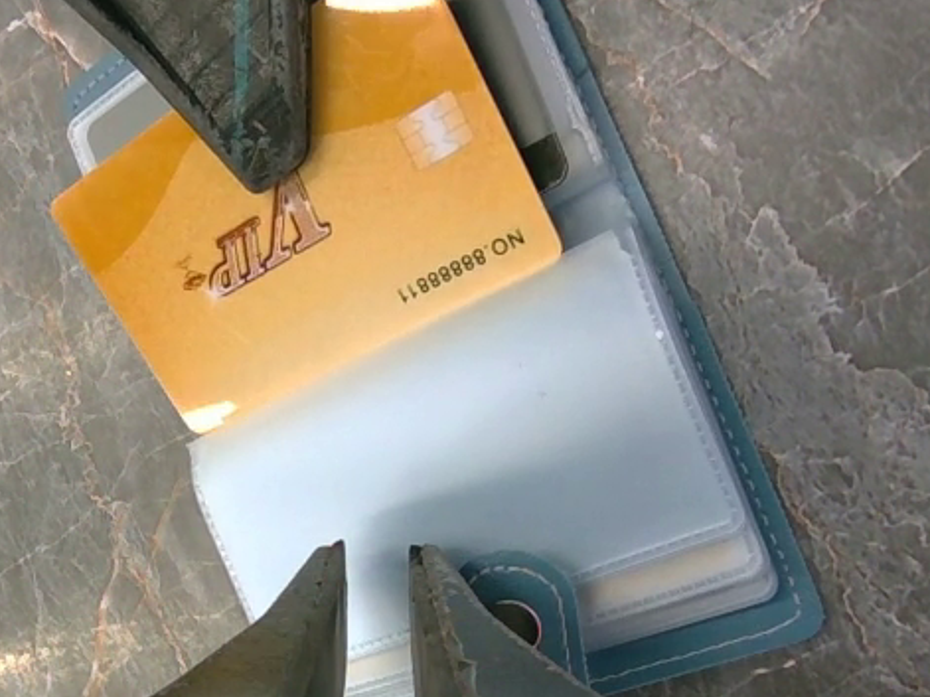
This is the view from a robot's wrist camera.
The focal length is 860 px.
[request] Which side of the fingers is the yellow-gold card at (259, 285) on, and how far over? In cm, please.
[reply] left: 2
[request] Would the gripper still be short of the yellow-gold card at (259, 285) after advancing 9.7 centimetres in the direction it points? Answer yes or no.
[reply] No
